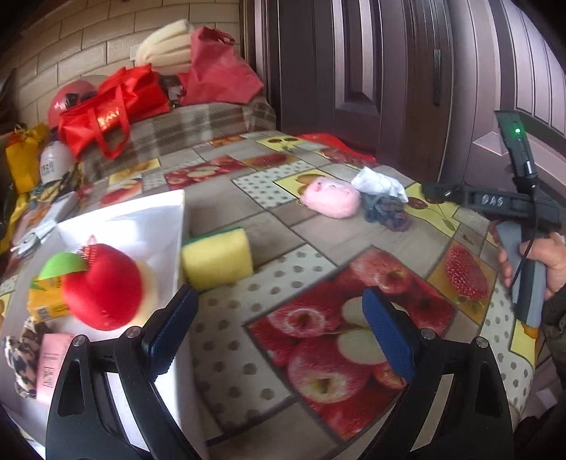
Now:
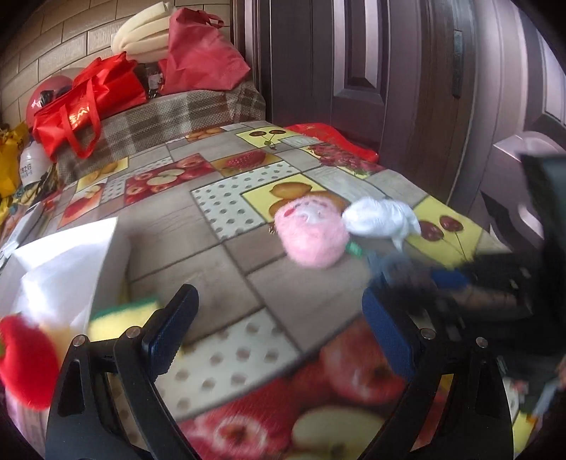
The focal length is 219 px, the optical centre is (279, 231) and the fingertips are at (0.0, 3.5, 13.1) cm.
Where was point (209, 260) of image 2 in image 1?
[260, 220]
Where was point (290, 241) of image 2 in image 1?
[318, 202]
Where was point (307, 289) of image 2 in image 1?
[334, 232]
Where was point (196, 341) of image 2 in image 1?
[262, 265]
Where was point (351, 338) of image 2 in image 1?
[369, 257]
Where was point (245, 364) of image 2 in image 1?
[300, 276]
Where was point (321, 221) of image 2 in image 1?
[339, 188]
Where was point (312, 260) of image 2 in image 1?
[336, 212]
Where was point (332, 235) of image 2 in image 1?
[347, 195]
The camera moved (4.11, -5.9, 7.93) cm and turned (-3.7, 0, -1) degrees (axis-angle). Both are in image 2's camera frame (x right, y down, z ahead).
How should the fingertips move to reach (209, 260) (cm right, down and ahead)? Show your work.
Match in image 1: (260, 220)
Lens distortion: small
Without the rotation = (260, 220) rotated by (3.7, 0, 1) degrees = (260, 205)
Shift in y = 205 − 260 = -55 px
Pixels from centre = 205 − 231 = -26 px
Depth = (focal length × move down − pixels from centre × move ahead) ÷ shift = (219 × (-5.9) − (-26) × 7.93) ÷ (-55) = (-1292.1 − (-206.18)) ÷ (-55) = -1085.92 ÷ (-55) = 19.7 cm
Right of the camera ≈ -6.6 cm
Down from the camera ≈ 2.7 cm
From the fingertips = (right, down, depth) − fingertips = (-6.6, 2.7, 19.7) − (0.0, 3.5, 13.1) = (-6.6, -0.8, 6.6) cm
Between the fingers? no
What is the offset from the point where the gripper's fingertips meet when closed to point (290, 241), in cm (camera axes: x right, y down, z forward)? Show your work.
Match in image 1: (318, 202)
Lens distortion: small
Without the rotation = (318, 202) rotated by (3.7, 0, 1) degrees = (319, 188)
Shift in y = 188 − 241 = -53 px
Pixels from centre = 188 − 231 = -43 px
Depth = (focal length × move down − pixels from centre × move ahead) ÷ shift = (219 × (-5.9) − (-43) × 7.93) ÷ (-53) = (-1292.1 − (-340.99)) ÷ (-53) = -951.11 ÷ (-53) = 17.9 cm
Right of the camera = (x − centre x) × depth ÷ focal length = (290 − 279) × 17.9 ÷ 219 = 0.9 cm
Down from the camera = (y − centre y) × depth ÷ focal length = (241 − 231) × 17.9 ÷ 219 = 0.8 cm
From the fingertips = (right, down, depth) − fingertips = (0.9, 0.8, 17.9) − (0.0, 3.5, 13.1) = (0.9, -2.7, 4.8) cm
Between the fingers? no
